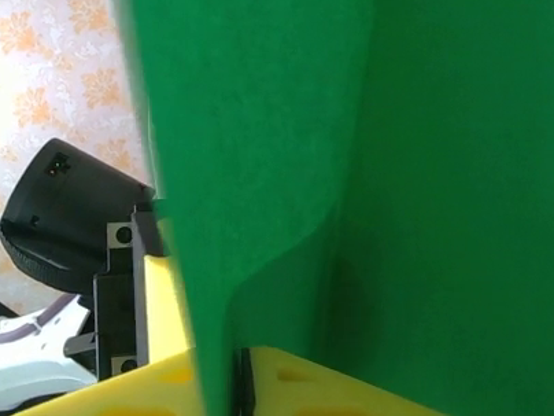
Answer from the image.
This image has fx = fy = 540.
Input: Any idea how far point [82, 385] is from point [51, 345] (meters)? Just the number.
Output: 0.034
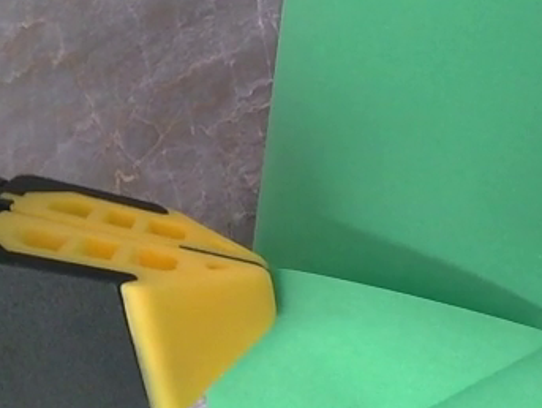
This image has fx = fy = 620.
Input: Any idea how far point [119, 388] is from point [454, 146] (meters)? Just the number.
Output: 0.094
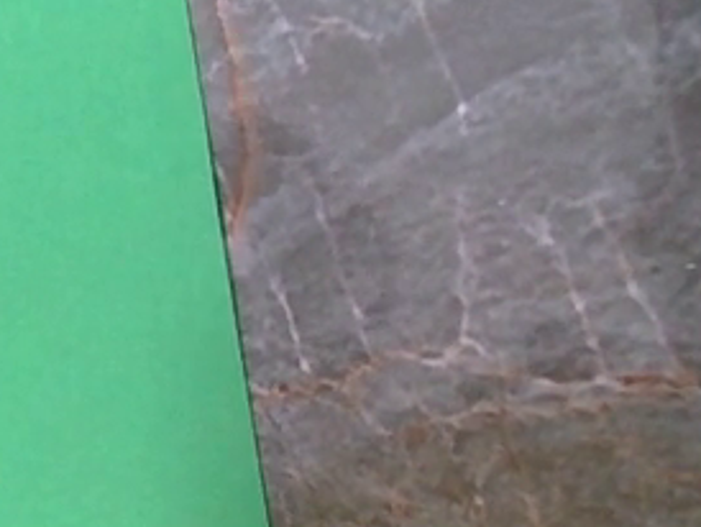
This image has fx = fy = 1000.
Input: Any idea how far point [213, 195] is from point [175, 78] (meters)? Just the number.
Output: 0.010
